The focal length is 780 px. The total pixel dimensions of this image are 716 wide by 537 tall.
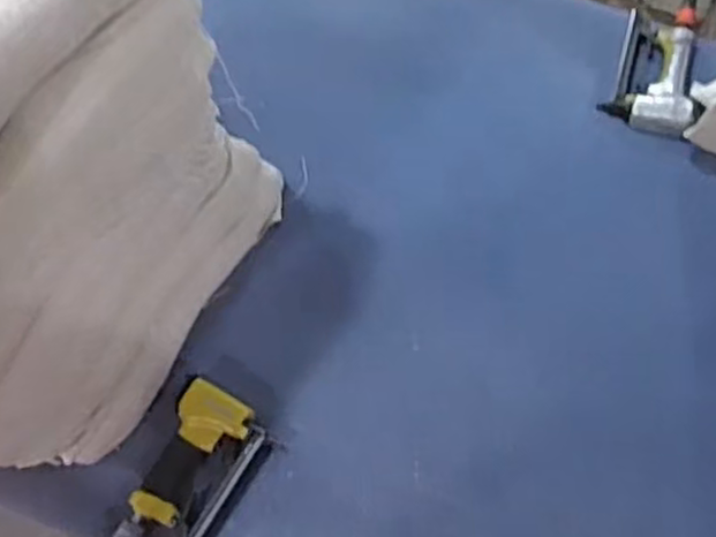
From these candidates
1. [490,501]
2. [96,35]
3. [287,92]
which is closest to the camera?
[96,35]

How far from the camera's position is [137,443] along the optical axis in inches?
39.00

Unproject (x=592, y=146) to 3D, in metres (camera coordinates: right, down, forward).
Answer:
(0.330, -0.169, 1.070)

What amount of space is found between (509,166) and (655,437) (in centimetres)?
41.6

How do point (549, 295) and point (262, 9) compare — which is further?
point (262, 9)

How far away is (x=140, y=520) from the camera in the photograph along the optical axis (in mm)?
937

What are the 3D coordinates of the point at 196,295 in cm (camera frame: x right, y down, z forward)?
(-20.0, 3.8, 103.7)

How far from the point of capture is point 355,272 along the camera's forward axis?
1.07 meters

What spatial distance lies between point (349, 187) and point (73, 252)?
0.42m

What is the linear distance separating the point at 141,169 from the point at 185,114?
0.07 meters

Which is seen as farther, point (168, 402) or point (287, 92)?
point (287, 92)

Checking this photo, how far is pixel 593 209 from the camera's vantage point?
40.45 inches

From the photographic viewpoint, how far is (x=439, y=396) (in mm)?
965

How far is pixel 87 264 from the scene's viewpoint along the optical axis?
0.84m

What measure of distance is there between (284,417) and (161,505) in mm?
174

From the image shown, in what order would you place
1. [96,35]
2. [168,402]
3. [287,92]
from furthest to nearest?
[287,92] > [168,402] > [96,35]

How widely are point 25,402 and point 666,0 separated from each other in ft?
4.05

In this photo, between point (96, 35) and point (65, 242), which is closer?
point (96, 35)

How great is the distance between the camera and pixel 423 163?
1110 millimetres

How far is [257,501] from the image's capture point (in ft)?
3.12

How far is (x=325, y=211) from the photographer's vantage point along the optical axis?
111.5 cm

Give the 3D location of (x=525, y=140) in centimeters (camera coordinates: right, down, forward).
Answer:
(23.7, -17.8, 108.2)

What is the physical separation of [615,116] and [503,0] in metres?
0.30
